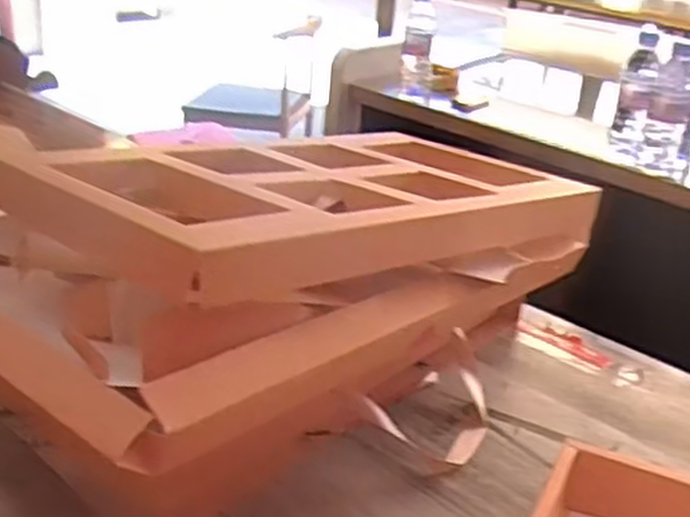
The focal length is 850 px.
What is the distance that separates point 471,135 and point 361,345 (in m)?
0.975

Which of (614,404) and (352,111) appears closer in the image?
(614,404)

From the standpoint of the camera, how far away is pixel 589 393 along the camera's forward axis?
0.852 metres

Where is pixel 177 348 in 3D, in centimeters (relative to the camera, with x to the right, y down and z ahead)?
(-9.7, 5.2, 49.4)

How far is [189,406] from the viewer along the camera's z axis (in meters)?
0.469

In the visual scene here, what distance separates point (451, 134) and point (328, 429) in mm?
848

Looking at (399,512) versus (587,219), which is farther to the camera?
(587,219)

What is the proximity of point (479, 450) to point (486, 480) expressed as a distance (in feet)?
0.133

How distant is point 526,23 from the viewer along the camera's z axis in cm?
183.3

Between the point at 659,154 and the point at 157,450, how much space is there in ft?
3.364

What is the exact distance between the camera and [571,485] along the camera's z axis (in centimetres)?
67.0

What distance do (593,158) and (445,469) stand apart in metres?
0.774

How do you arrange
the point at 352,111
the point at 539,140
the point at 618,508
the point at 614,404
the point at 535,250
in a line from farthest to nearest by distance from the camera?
the point at 352,111 → the point at 539,140 → the point at 614,404 → the point at 535,250 → the point at 618,508

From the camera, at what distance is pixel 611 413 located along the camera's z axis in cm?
82.4

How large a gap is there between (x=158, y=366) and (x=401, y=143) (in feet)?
1.552

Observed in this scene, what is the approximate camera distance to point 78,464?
71.5 centimetres

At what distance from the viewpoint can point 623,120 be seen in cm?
127.2

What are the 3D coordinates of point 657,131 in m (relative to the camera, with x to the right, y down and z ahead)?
(0.470, -0.191, 1.273)

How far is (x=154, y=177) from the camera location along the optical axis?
65.1 cm

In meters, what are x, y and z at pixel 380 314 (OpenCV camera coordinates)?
(0.025, 0.039, 0.593)

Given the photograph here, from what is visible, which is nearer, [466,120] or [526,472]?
[526,472]

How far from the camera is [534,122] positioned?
1.442 metres

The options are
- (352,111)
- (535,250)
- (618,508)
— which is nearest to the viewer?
(618,508)
